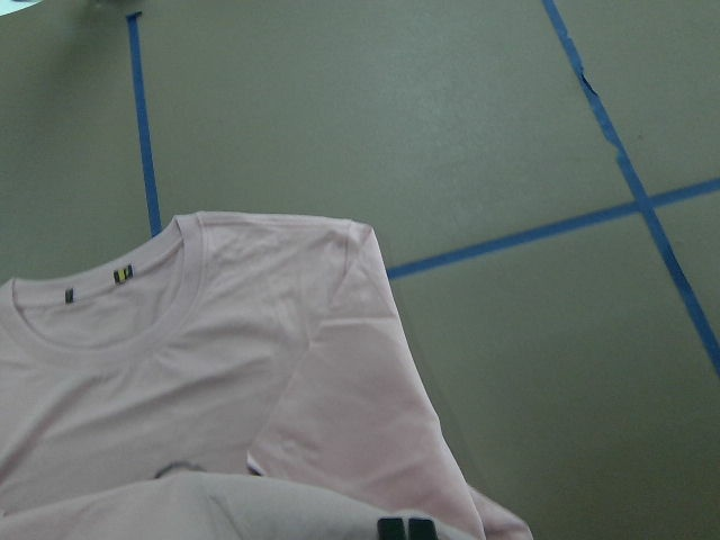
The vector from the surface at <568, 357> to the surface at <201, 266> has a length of 0.30 m.
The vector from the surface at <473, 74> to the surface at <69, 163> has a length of 0.38 m.
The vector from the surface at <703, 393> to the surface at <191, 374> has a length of 0.37 m.
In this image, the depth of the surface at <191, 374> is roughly 0.41 m.
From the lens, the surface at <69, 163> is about 0.49 m away.
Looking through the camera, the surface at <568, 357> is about 0.38 m away.
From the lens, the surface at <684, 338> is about 0.37 m away.
